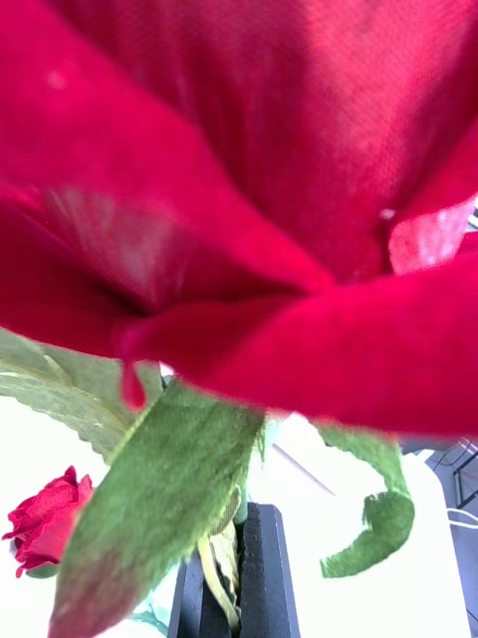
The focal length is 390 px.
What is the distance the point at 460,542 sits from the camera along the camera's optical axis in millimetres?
2240

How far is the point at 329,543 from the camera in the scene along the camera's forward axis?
1.728 ft

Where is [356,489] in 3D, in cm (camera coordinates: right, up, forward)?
(19.8, -28.4, 64.6)

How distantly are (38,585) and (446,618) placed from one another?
544 millimetres

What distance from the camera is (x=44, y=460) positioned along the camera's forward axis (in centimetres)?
39.3

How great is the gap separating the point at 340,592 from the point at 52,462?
1.216 feet

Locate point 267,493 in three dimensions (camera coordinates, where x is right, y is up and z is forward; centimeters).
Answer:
(4.2, -24.2, 53.8)

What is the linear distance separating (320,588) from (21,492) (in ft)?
1.149

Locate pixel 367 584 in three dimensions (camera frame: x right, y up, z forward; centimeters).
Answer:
(17.1, -34.6, 50.3)

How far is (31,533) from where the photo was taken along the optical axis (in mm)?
300

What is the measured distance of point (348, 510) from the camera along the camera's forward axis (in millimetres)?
610

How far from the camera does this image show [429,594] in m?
0.559

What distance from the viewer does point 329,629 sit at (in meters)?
0.418

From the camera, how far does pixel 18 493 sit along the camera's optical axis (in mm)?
352

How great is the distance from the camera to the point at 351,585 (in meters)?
0.488

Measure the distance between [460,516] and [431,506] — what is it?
7.229 feet
